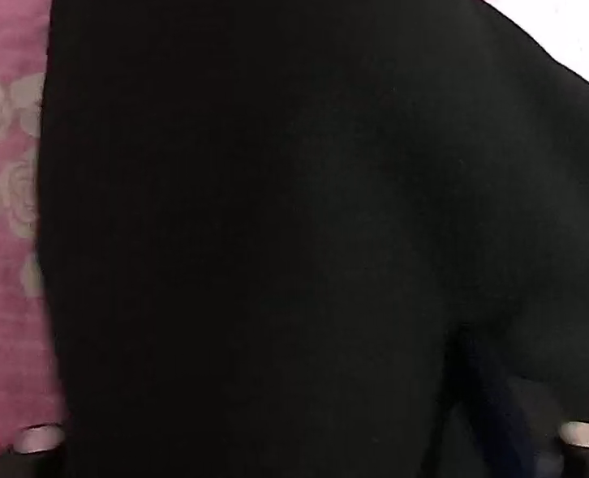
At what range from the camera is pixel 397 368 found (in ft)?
0.312

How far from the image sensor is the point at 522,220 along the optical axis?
0.118 m

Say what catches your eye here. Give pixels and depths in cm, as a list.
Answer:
- black fleece-lined pants (330, 169): 9.6 cm

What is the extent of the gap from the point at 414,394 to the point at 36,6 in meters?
0.147

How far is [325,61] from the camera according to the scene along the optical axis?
0.098 m

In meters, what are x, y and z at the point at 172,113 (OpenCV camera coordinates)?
(-0.023, -0.024, 0.091)

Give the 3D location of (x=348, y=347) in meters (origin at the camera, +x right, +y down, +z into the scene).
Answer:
(0.010, 0.020, 0.089)

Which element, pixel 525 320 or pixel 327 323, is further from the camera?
pixel 525 320

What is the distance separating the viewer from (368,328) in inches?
3.65

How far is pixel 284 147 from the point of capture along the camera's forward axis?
0.304 feet

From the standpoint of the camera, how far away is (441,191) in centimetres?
10.9

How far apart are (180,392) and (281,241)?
0.032 m

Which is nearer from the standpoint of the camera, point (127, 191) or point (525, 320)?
point (127, 191)

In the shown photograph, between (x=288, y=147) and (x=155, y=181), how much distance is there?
1.00 inches

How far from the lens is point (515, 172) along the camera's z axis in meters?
0.119

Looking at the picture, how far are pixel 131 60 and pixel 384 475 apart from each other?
0.096 m

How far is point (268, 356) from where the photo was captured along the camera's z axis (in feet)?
0.271

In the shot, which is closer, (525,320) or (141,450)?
(141,450)
